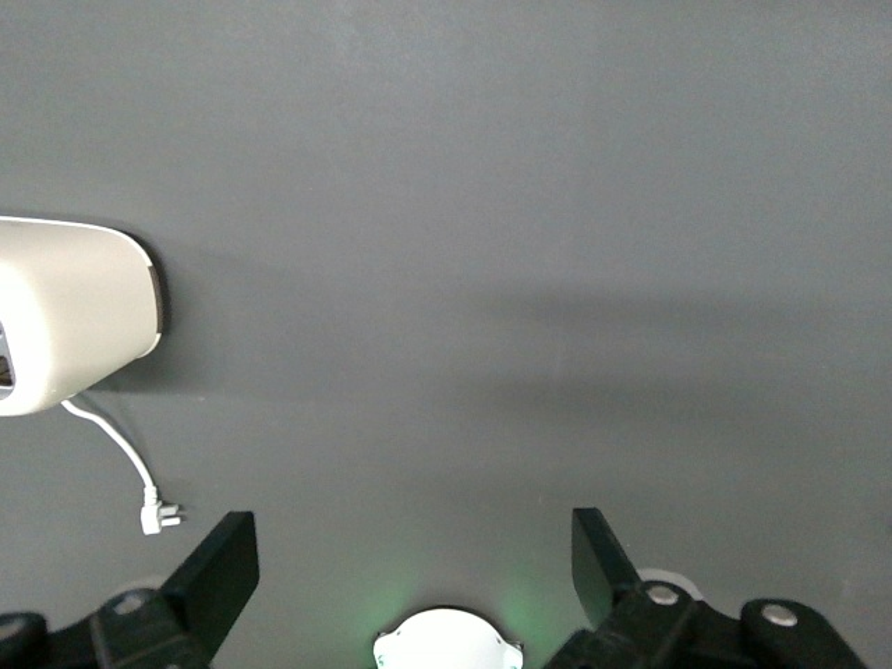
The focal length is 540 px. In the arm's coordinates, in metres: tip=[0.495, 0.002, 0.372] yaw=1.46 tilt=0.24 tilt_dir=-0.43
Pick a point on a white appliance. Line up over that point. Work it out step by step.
White appliance: pixel (70, 312)
Where the gripper would land: (469, 281)
Error right in the image: about -0.308 m
Error up in the image: about 0.006 m (measured in the arm's xy plane; from this camera angle, the point appears below the landing spot)
Image right, in the arm's axes = (cos(yaw), sin(yaw)) = (cos(1.46), sin(1.46)) = (0.111, 0.994)
Image up, in the arm's axes = (-sin(yaw), cos(yaw)) = (-0.994, 0.111)
Move = error right * image right + error up * image up = -0.308 * (0.111, 0.994) + 0.006 * (-0.994, 0.111) = (-0.040, -0.305) m
Goal = tip + move = (0.495, 0.002) + (-0.040, -0.305) = (0.455, -0.303) m
Distance to move = sqrt((-0.040)^2 + (-0.305)^2) = 0.308 m
Lined up already (within 0.02 m)? 0.308 >= 0.02, so no
